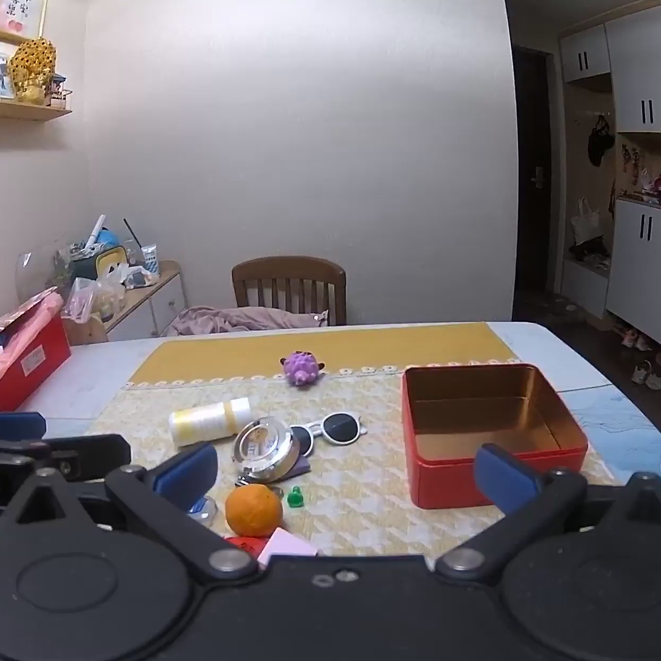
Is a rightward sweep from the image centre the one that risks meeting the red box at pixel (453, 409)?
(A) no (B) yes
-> B
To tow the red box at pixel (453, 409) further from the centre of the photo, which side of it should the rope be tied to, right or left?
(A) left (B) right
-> B
